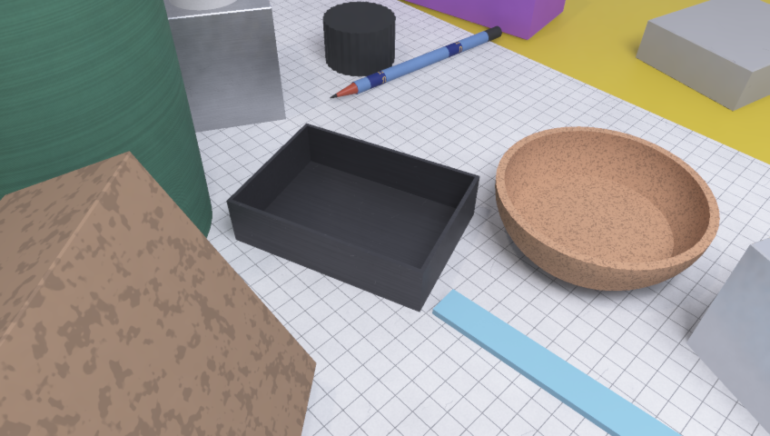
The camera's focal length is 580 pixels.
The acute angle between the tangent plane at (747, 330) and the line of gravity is 0 deg.
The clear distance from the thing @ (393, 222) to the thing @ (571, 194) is 0.3 in.
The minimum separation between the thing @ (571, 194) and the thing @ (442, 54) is 4.6 in.
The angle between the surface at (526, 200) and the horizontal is 0 deg.
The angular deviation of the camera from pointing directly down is 46 deg.
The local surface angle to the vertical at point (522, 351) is 90 deg.
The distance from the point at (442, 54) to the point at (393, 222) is 6.3 in.
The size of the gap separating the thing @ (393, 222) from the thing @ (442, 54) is 2.2 in.
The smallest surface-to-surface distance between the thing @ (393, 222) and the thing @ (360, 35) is 3.5 in.
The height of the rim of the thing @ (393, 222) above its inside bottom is 0.9 in.
